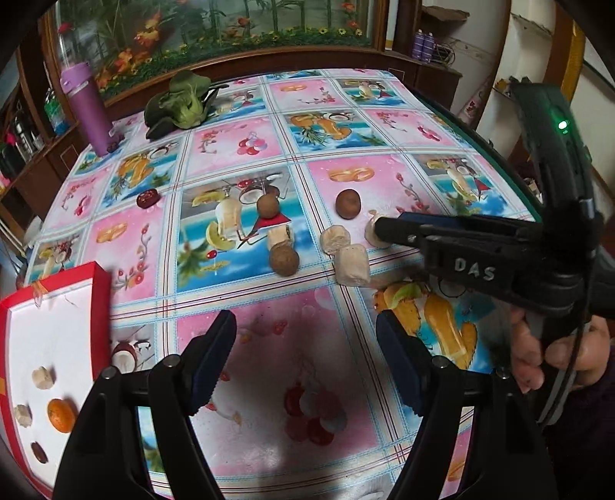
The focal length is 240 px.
<question>So which is further, pixel (141, 233) or pixel (331, 118)?</question>
<answer>Pixel (331, 118)</answer>
<question>Pixel (261, 188) or pixel (339, 257), which one's closer?</question>
<answer>Pixel (339, 257)</answer>
<question>Tell me the distance between the camera and pixel (363, 161). [m]</question>
<answer>Approx. 0.260 m</answer>
<question>How far is pixel (506, 255) from me, looking through this camera (m)?</question>
<answer>Approx. 0.075 m</answer>
<question>Please tell me the depth of pixel (281, 148) as seen from the camera. [m]</question>
<answer>Approx. 0.272 m</answer>
